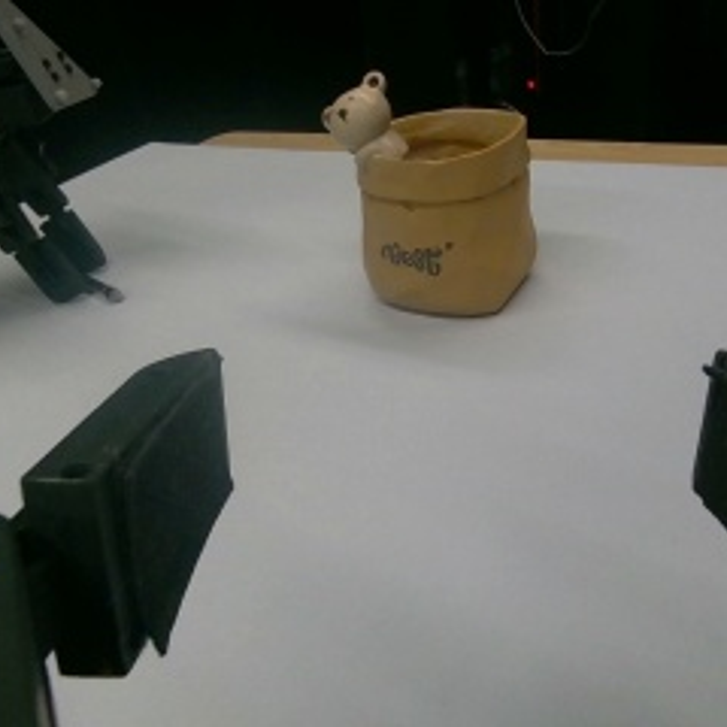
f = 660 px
the tan bear pot real width (mm) ... 73
